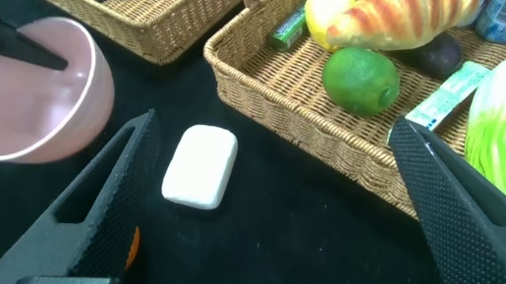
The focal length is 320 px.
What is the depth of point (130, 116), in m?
0.394
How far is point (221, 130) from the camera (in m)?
0.341
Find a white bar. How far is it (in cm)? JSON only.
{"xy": [200, 164], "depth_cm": 32.2}
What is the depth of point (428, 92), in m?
0.348
